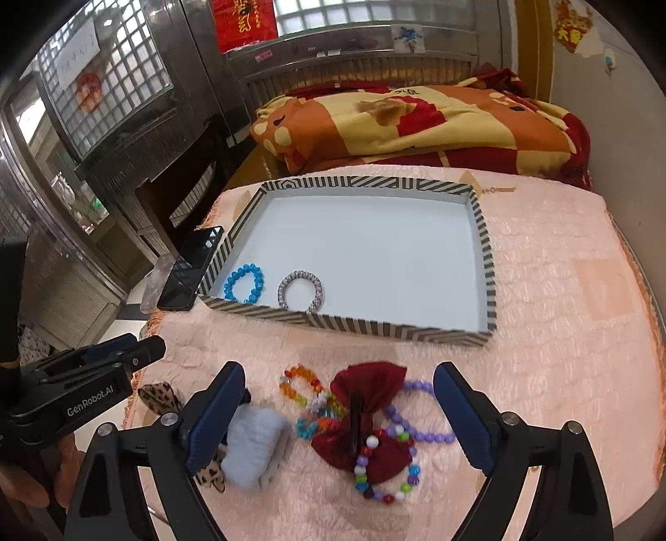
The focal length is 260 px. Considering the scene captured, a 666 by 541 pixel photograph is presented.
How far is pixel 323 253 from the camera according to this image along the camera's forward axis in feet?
1.044

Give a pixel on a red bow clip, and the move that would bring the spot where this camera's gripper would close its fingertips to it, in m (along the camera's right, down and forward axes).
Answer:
(366,411), offset (0.023, 0.054, 0.055)

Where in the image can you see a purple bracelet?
(421, 416)

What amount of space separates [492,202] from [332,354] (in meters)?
0.325

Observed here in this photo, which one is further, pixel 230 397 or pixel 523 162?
pixel 523 162

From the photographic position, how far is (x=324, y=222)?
0.350 m

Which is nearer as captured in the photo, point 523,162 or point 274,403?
point 274,403

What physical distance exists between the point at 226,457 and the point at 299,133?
0.436m

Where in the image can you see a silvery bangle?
(301, 291)

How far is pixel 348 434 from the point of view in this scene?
18.1cm

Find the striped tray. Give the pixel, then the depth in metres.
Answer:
(345, 322), 0.234 metres

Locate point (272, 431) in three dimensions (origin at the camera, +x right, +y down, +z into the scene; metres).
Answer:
(-0.052, 0.112, 0.185)

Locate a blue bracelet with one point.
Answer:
(246, 283)

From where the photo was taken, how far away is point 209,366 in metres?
0.263

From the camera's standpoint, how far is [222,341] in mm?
277

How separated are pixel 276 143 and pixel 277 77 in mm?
335

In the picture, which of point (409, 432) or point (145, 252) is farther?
point (145, 252)

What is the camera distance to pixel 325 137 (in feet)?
1.142

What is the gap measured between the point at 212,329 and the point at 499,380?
0.323 meters

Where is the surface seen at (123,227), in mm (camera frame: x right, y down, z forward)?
(-1061, -340, 920)

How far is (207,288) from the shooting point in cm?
29.5

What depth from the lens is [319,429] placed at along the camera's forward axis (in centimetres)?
20.3
